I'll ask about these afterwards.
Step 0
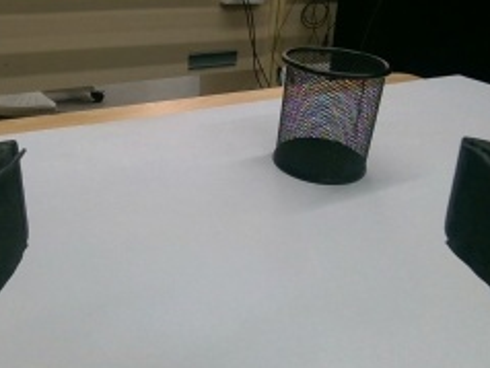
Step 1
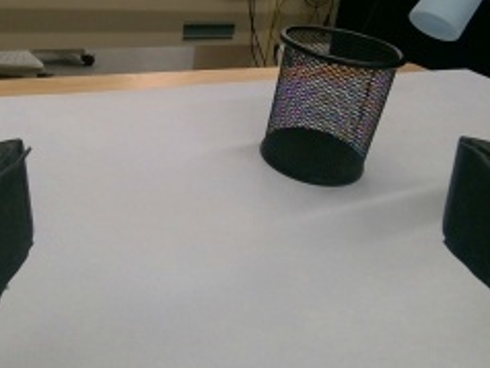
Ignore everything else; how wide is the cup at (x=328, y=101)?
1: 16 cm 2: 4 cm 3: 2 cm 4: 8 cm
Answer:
4
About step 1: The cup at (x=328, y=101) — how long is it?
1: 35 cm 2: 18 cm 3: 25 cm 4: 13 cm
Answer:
4
